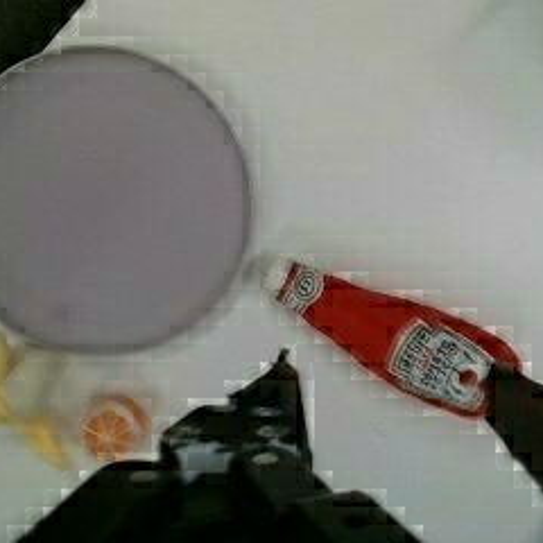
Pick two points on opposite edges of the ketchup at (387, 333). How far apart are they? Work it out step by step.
Real span ≈ 5.8 cm
Opposite edges: (372, 369), (402, 300)
Apparent span = √((402 - 372)² + (369 - 300)²) = 75 px
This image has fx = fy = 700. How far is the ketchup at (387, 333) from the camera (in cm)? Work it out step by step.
Depth = focal length · real span / apparent span = 700 · 5.8 / 75 = 54.1 cm
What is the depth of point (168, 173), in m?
0.569
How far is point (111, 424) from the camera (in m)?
0.566
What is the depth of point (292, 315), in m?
0.584
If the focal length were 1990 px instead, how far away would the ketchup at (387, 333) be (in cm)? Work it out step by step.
Depth = focal length · real span / apparent span = 1990 · 5.8 / 75 = 153.9 cm
